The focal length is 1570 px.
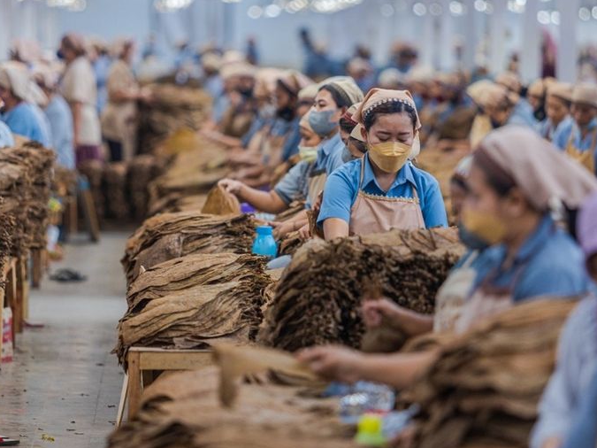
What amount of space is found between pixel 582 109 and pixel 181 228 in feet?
18.2

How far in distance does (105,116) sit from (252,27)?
26.3 metres

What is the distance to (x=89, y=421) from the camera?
861 cm

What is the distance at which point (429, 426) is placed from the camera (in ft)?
13.7

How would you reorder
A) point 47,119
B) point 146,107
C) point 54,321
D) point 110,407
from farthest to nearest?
point 146,107 → point 47,119 → point 54,321 → point 110,407

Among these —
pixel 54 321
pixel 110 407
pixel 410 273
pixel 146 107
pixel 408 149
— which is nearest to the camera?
pixel 410 273

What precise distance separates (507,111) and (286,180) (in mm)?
5941

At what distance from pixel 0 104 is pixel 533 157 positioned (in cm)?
889

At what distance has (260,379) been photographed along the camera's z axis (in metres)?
5.34

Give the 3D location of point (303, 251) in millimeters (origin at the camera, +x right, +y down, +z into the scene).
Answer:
(20, 103, 6032)

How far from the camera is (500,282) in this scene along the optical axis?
14.8ft

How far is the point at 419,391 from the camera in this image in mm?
4214

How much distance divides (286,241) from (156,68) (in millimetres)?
20219

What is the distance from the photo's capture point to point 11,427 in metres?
8.37

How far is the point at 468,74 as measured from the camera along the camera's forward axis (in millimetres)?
23055

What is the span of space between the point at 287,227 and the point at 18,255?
261cm

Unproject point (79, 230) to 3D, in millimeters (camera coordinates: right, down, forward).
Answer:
(-2672, 81, 19205)

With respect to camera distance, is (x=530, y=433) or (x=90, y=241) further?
(x=90, y=241)

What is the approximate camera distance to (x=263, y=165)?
1329 centimetres

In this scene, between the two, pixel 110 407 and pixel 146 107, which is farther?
pixel 146 107

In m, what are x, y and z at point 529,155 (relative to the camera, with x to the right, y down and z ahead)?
(0.63, -0.19, 4.29)

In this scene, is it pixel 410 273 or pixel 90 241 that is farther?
pixel 90 241

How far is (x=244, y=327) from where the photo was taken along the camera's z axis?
23.5 ft
